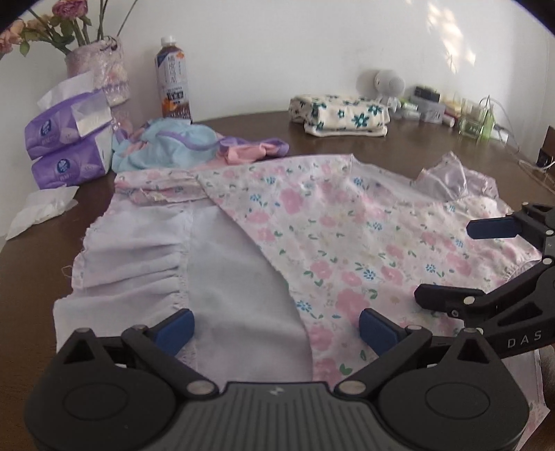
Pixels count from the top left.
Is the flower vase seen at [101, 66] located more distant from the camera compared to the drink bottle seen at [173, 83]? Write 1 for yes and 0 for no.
0
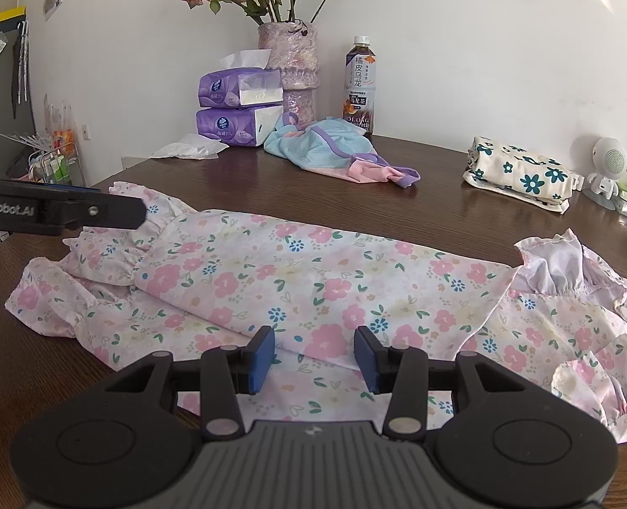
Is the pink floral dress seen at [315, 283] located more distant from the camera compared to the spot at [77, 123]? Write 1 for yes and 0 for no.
0
